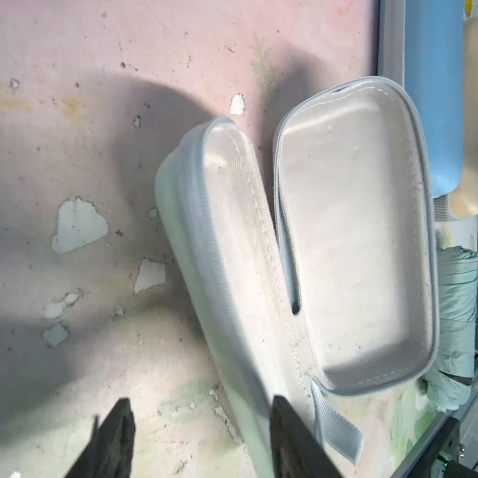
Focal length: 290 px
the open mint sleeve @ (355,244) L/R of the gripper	Right
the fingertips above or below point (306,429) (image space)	Above
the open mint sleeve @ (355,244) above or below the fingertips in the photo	Above
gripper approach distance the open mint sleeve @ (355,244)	3in
